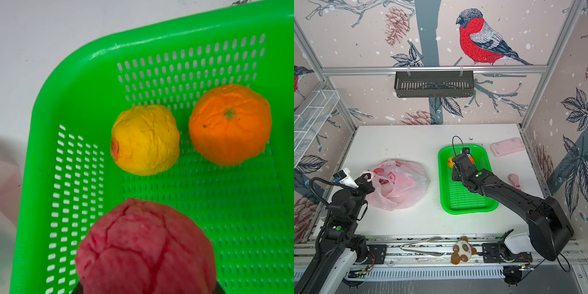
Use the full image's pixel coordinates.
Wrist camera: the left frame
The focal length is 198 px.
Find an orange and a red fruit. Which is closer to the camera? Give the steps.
Orange: at (230, 124), depth ≈ 16.0 cm
Red fruit: at (146, 260), depth ≈ 7.0 cm
Comparison: 7.0 < 16.0
Closer to the camera: red fruit
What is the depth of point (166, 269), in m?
0.069
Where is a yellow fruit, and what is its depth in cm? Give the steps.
Position in the image: (146, 140)
Opposite edges: (111, 140), (179, 140)
Span in pixels = 179 - 111 = 68 px
True span ≈ 6.3 cm
Depth = focal length × true span / span in pixels = 198 × 6.3 / 68 = 18.3 cm
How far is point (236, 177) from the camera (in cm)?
21.4
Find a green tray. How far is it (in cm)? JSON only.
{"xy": [202, 19], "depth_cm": 16.0}
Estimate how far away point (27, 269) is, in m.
0.134
